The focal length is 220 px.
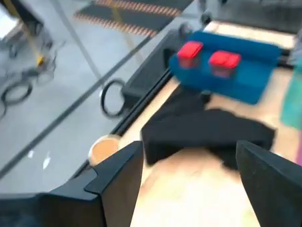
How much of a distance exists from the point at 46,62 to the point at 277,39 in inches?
94.29

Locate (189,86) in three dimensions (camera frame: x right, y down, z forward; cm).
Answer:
(10.2, -7.0, 57.3)

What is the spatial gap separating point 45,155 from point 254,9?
2.579 m

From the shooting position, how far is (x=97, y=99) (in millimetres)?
1933

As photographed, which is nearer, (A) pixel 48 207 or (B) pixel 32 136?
(A) pixel 48 207

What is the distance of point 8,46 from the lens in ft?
8.731

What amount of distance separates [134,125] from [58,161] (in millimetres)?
1240

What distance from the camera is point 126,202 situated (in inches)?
3.21

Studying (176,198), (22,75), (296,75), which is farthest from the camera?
(22,75)

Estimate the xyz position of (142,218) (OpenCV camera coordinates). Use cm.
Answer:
(-1.4, 19.1, 39.3)

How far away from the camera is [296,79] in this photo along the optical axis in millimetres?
540

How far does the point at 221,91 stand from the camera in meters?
0.541

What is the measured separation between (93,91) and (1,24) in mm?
1744

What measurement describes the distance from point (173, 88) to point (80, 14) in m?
3.088

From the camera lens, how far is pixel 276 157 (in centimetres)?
8.0

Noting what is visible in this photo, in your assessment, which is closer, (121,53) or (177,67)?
(177,67)

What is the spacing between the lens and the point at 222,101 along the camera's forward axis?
0.542 meters

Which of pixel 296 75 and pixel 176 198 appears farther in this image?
pixel 296 75

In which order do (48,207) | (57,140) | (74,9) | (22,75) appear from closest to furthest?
(48,207)
(57,140)
(22,75)
(74,9)

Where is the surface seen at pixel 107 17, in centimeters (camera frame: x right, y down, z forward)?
(-57.8, -129.8, 296.8)

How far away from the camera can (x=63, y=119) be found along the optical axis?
6.050ft

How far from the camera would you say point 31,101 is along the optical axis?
81.26 inches

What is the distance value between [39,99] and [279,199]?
2273 mm
